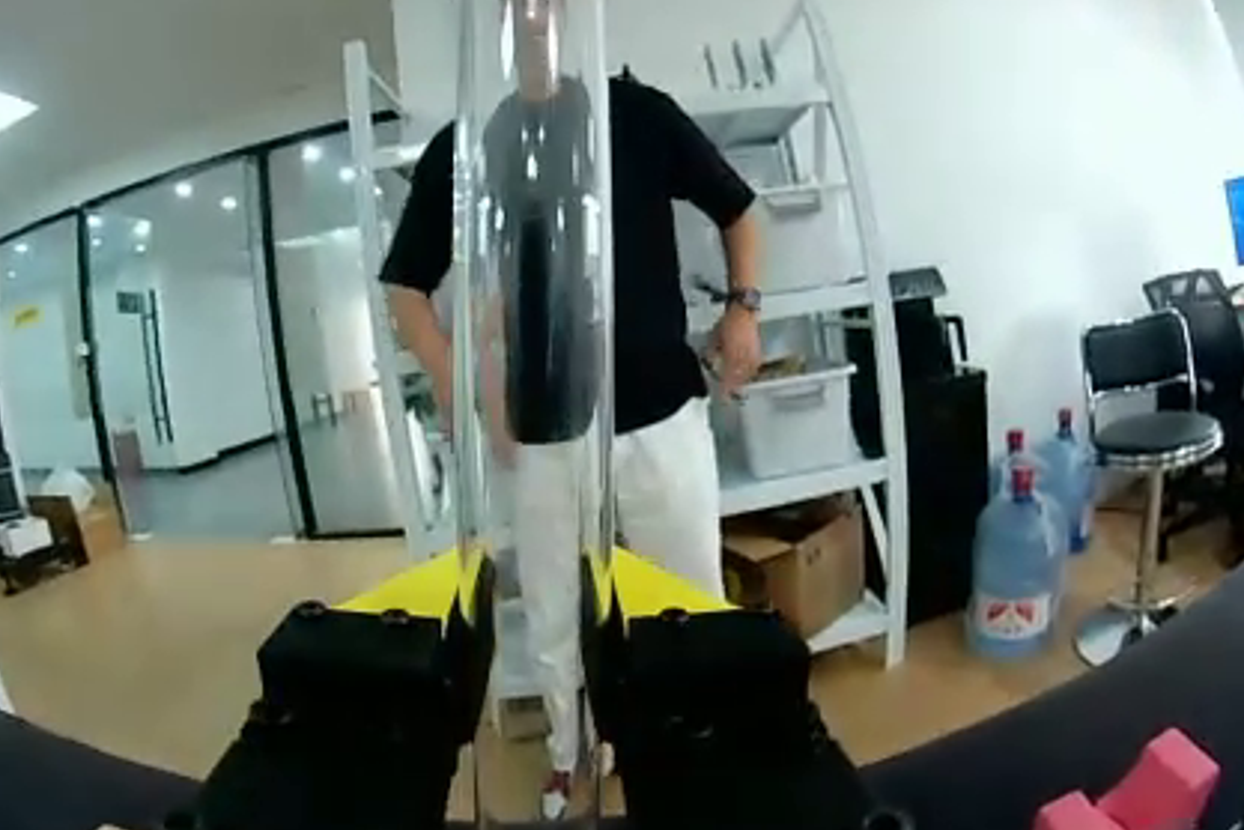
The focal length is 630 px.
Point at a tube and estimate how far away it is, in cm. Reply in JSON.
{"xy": [529, 123], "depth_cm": 9.7}
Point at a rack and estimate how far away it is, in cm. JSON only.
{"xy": [744, 120], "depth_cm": 148.7}
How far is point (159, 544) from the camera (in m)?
3.158
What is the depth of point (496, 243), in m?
0.097
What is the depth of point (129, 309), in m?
3.637
